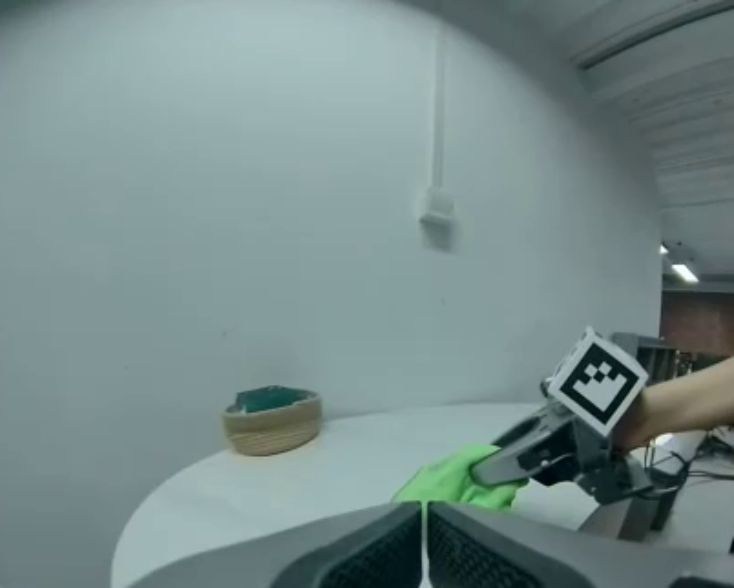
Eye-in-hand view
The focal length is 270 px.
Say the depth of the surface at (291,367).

66.2 centimeters.

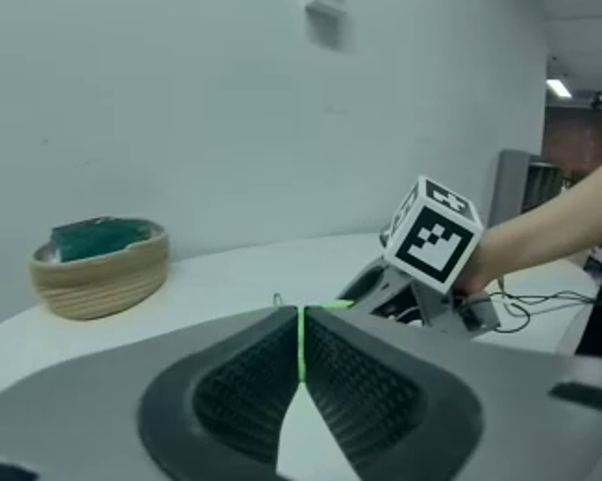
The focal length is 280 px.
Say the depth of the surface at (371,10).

55.6 centimeters.

